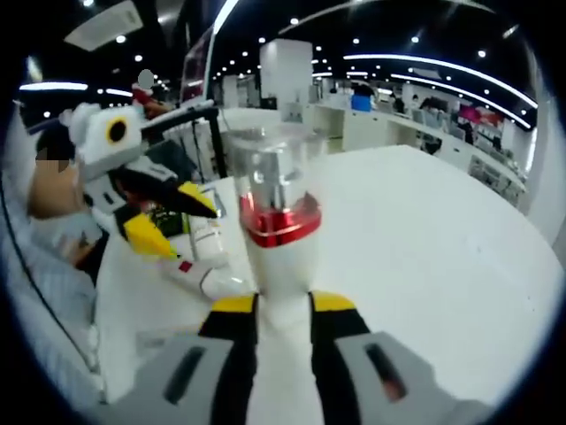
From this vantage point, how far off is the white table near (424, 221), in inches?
The camera is 10.6 inches from the white table near (424, 221).
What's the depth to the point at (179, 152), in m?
It's 1.309 meters away.
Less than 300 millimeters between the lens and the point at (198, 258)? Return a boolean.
true
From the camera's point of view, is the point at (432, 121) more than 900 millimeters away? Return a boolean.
true
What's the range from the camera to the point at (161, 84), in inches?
135.3 inches or so.
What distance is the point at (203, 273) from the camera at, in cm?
Roughly 17.4 centimeters from the viewpoint.
